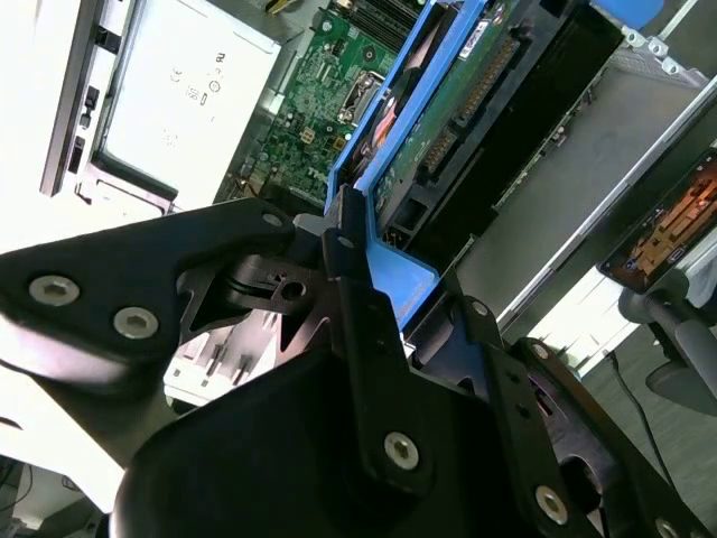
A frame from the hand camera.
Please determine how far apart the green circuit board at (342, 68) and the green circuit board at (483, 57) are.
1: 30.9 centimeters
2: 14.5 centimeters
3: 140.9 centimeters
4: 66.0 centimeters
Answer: 1
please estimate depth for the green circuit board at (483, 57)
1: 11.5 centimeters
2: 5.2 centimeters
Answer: 1
